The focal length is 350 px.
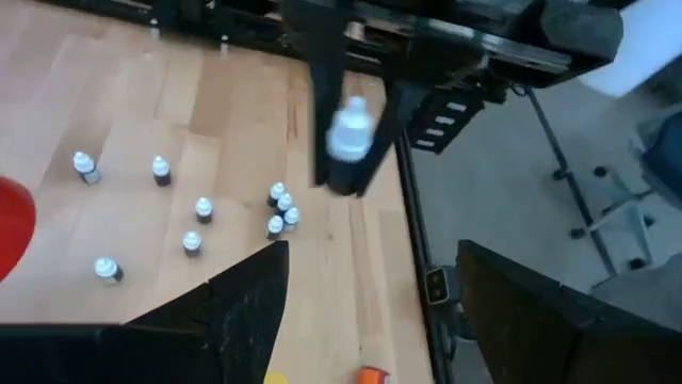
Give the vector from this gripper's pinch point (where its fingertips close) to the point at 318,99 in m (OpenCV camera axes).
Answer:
(-0.022, -0.064, 0.051)

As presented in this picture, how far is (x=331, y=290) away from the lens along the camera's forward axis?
1.450 feet

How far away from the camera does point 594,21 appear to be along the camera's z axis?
13.5 centimetres

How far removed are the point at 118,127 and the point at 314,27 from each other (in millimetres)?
425

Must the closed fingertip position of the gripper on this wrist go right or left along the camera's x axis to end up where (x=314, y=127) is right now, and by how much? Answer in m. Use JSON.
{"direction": "left", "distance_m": 0.024}

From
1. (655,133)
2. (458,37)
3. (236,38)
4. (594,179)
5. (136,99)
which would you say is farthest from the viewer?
(594,179)

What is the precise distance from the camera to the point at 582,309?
2.44 inches

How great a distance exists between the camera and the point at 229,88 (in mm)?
552

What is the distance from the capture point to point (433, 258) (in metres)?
0.51

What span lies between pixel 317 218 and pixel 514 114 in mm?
2190

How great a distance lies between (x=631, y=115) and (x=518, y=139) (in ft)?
4.88

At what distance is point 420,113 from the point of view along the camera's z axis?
29.91 inches

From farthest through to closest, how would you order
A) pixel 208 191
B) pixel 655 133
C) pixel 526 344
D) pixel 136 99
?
1. pixel 655 133
2. pixel 136 99
3. pixel 208 191
4. pixel 526 344

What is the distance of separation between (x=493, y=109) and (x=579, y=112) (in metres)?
0.86

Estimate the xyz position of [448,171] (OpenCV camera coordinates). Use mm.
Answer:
(539, -128, 1790)

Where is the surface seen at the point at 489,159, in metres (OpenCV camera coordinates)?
(0.824, -0.206, 1.949)

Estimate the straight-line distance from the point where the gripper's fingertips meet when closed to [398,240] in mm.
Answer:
410

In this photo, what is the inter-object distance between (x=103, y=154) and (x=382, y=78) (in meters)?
0.49

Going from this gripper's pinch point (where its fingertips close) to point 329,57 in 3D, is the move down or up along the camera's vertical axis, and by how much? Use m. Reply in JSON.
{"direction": "up", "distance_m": 0.081}

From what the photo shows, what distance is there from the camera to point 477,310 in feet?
0.30

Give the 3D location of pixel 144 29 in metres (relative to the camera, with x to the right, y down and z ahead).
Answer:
(-0.325, -0.271, 0.555)

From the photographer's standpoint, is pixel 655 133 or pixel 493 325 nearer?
pixel 493 325

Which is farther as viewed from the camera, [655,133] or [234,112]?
[655,133]

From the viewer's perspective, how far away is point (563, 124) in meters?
2.40

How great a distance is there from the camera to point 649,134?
1693mm

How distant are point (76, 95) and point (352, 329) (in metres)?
0.48

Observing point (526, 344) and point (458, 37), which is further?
point (458, 37)
